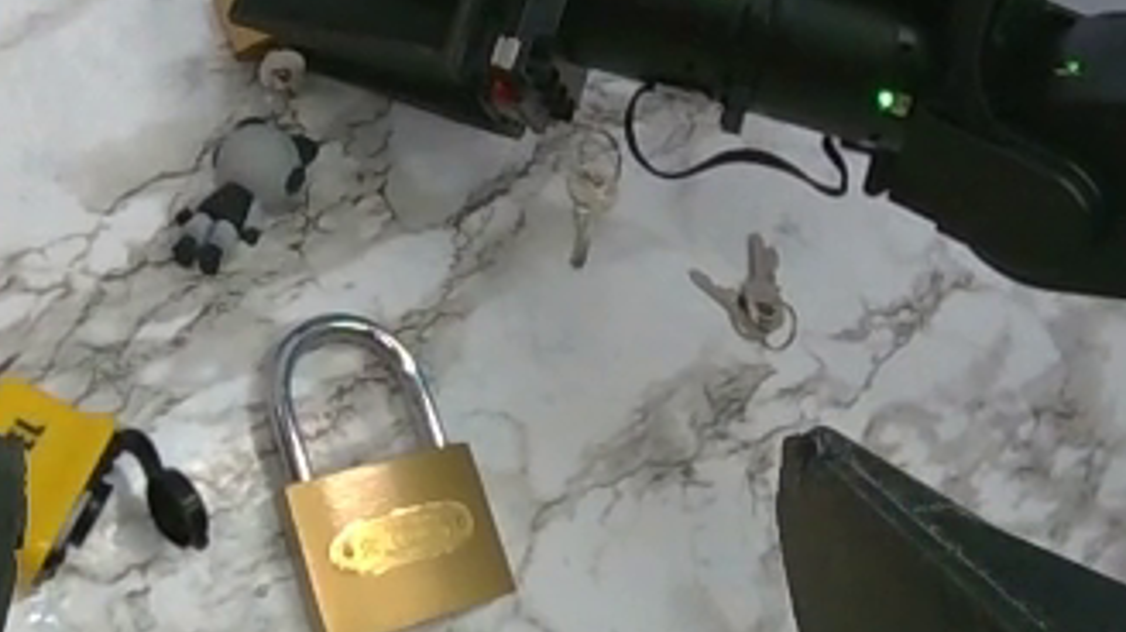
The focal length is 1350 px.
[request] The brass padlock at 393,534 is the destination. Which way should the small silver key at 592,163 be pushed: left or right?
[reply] left
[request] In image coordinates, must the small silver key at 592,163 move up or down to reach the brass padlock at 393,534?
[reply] down
